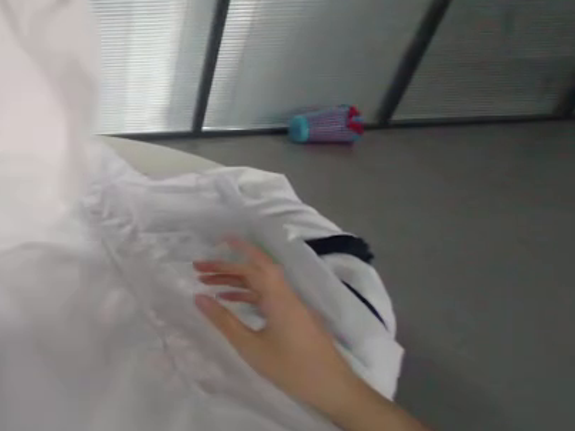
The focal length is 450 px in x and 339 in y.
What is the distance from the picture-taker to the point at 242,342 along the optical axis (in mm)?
377

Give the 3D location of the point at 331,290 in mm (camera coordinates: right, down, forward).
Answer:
(34, 94, 546)

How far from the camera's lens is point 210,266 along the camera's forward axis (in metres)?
0.430

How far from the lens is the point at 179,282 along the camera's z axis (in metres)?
0.511

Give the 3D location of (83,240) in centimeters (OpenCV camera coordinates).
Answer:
(-21.4, 4.8, 52.1)

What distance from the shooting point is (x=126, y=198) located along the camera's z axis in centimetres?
61.2

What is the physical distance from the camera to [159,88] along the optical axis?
256.18 inches

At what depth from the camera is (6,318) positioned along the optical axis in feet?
1.258

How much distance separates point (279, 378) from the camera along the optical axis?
372 mm

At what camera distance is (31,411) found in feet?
1.056

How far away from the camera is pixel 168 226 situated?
586 millimetres

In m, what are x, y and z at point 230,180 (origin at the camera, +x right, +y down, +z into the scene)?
(-0.069, -0.063, 0.724)
